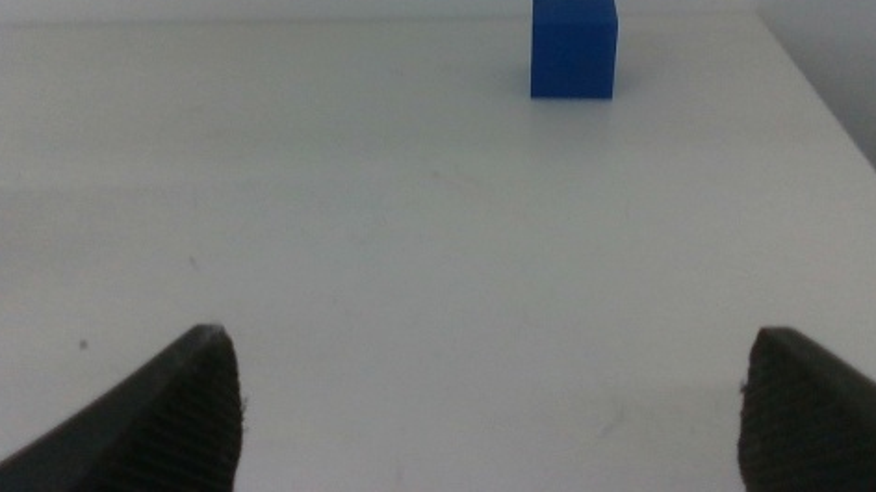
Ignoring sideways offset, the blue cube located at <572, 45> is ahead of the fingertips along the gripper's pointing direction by 392 mm.
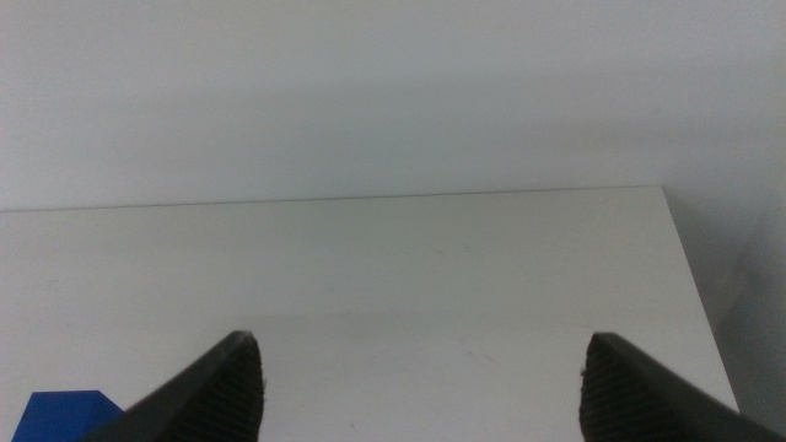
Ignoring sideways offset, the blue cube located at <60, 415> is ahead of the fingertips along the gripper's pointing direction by 216 mm.
